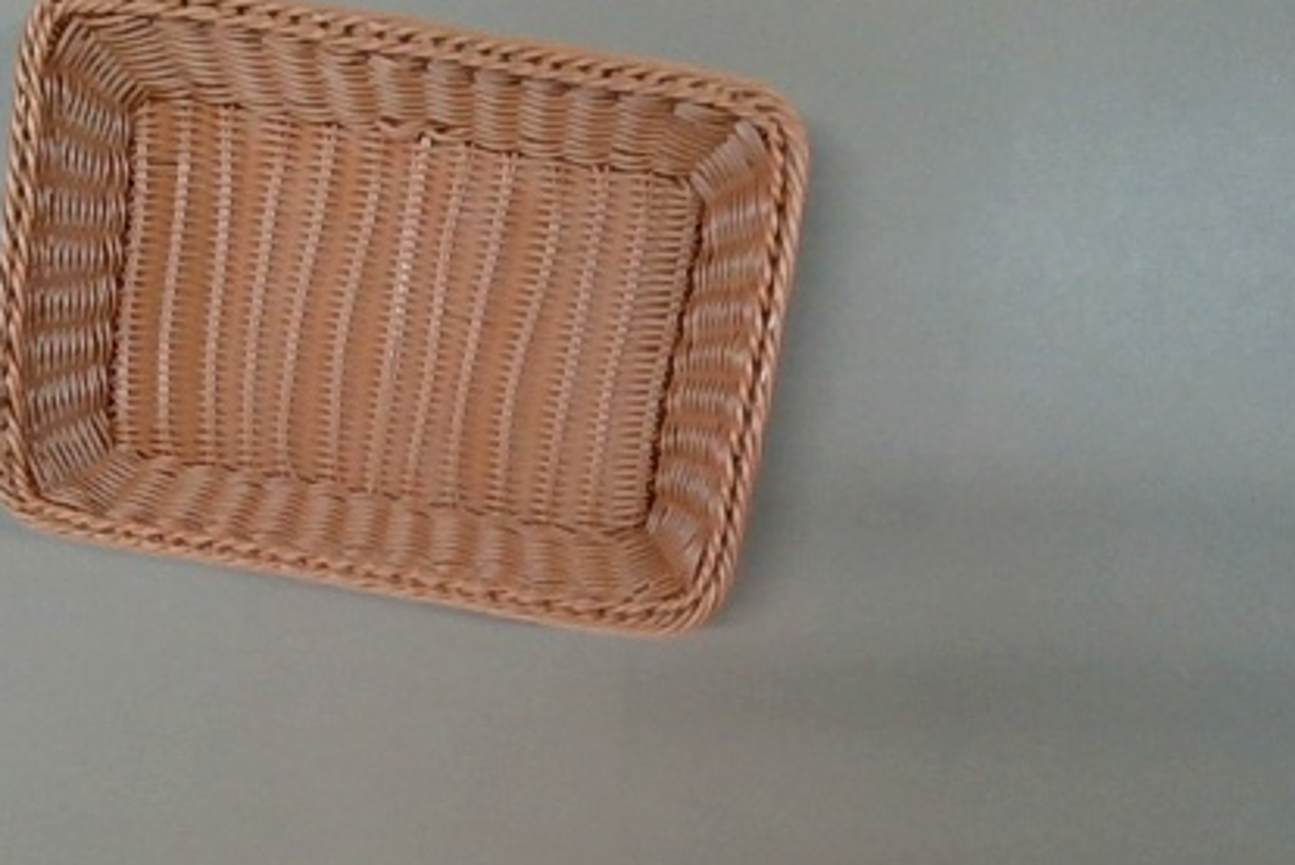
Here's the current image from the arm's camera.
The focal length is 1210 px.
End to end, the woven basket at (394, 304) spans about 343 mm.
